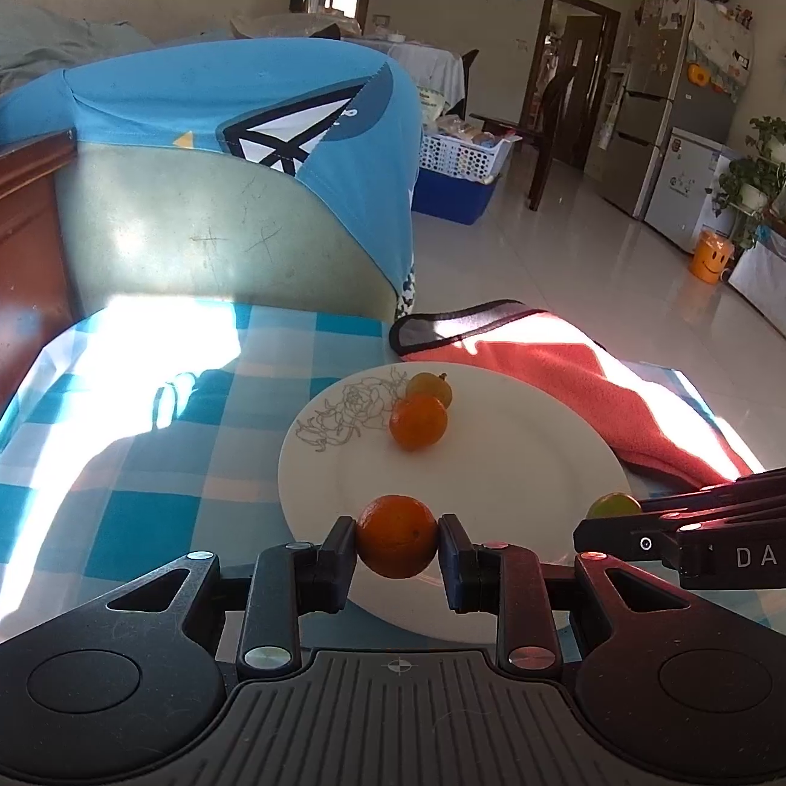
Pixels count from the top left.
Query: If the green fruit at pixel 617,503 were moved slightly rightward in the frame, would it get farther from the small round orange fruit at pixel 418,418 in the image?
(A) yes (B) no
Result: (A)
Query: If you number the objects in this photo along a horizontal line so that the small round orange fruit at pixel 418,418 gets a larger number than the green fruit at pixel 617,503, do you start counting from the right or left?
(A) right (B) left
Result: (A)
